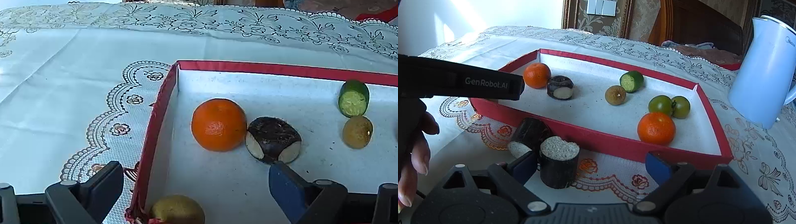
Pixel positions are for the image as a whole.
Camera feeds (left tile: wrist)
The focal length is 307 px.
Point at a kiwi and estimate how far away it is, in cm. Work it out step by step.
Pixel: (178, 212)
Opposite edges: (150, 209), (204, 212)
Apparent span = √((204 − 150)² + (212 − 209)²) = 54 px
True span ≈ 3.0 cm
Distance from the camera = focal length × true span / apparent span = 307 × 3.0 / 54 = 17.1 cm
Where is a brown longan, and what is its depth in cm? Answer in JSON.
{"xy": [358, 132], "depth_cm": 23.3}
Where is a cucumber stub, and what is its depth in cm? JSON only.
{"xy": [354, 99], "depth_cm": 27.6}
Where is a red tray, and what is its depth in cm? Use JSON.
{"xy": [155, 132], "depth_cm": 22.1}
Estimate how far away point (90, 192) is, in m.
0.100
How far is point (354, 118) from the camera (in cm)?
24.3
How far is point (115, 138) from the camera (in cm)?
24.9
